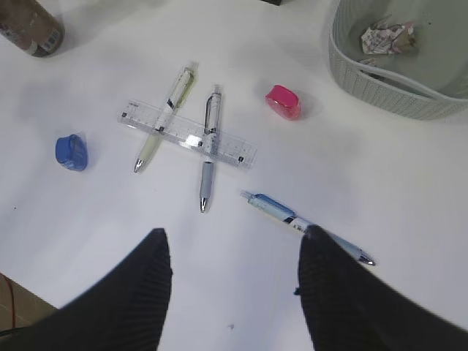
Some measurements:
the blue-grey pen at (264,202) offset left or right of the gripper	Right by 38 millimetres
L/R of the pink sharpener at (281,99) w.r.t. gripper	Right
the blue-grey pen at (264,202) ahead of fingertips along the tool axis	225 millimetres
forward reach from the jaw tips to the pink sharpener at (281,99)	267 millimetres
